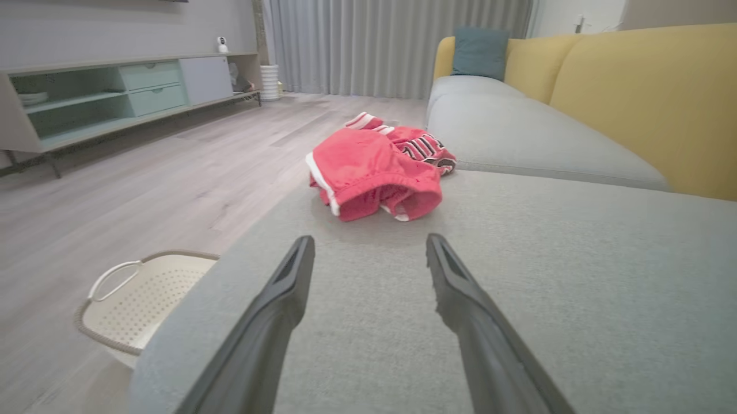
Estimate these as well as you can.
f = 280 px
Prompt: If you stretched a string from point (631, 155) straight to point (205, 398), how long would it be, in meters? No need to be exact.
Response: 0.98

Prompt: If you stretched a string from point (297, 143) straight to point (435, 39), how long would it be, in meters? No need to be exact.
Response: 2.46

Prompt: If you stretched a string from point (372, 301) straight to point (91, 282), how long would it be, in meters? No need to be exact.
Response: 0.93

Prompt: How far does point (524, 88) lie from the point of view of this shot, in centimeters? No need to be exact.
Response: 183

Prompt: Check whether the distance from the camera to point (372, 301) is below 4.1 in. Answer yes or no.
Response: No.

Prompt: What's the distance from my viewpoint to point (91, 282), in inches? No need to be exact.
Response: 30

